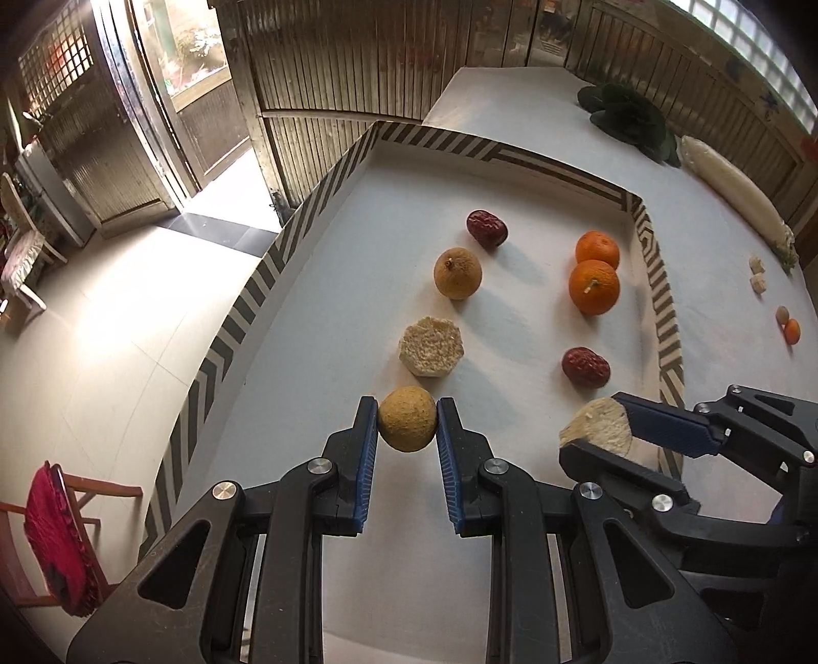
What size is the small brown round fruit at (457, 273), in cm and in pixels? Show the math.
Physical size ≈ 2.7 cm
Opposite edges: (443, 295), (471, 253)
Size in pixels = √((471 − 443)² + (295 − 253)²) = 50 px
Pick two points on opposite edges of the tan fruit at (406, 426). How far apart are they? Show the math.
Physical size ≈ 2.5 cm
Opposite edges: (406, 386), (406, 452)
Size in pixels = 452 − 386 = 66 px
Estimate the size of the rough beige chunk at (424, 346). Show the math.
Physical size ≈ 2.8 cm
Opposite edges: (399, 346), (462, 346)
Size in pixels = 462 − 399 = 63 px
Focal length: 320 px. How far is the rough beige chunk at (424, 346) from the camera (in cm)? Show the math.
Distance from the camera = focal length × physical size / size in pixels = 320 × 2.8 / 63 = 14.2 cm
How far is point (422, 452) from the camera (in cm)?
13.7
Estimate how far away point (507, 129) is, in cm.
27.3
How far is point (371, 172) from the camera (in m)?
0.22
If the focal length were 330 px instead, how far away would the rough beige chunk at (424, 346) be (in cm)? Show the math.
Distance from the camera = focal length × physical size / size in pixels = 330 × 2.8 / 63 = 14.7 cm
